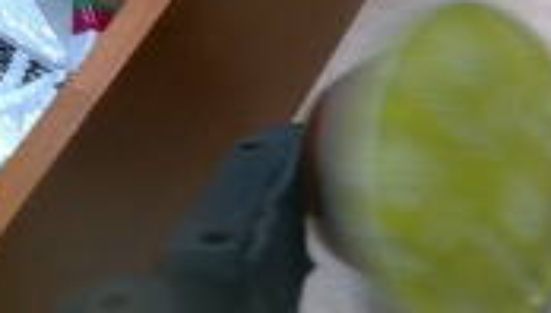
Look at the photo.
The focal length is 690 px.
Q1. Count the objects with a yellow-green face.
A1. one

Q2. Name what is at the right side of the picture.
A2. a rounded object with a yellow-green face

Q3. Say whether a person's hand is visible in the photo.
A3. no

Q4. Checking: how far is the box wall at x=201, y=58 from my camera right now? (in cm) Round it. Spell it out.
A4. twelve centimetres

